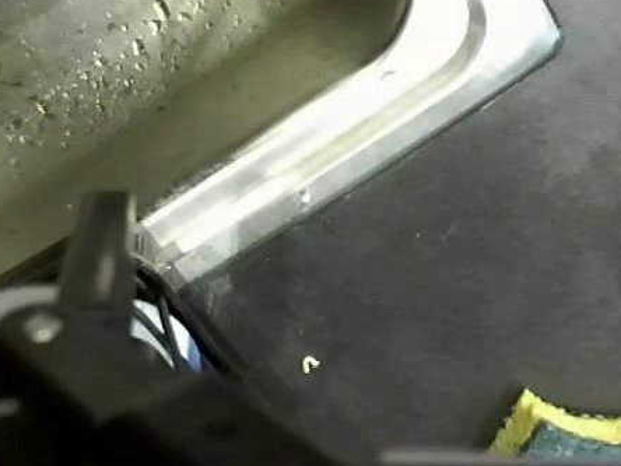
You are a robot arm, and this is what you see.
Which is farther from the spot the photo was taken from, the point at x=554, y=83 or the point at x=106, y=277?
The point at x=554, y=83

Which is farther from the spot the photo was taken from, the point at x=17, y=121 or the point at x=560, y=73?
The point at x=17, y=121

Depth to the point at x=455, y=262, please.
Approx. 487 mm

